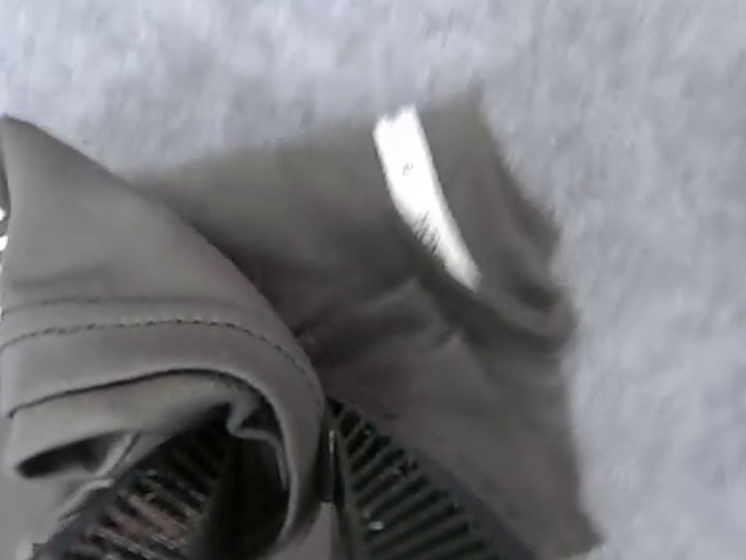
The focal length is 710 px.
What size is the white size label at [400, 138] along its longest edge? In centimeters, please. About 4.6 centimetres, I think.
how far away is the white size label at [400, 138] from the camera in this shot
In centimeters, please. The depth is 19.2 centimetres.
Could you tell me the width of the white size label at [400, 138]? In centimeters, please. Somewhere near 1.3 centimetres.
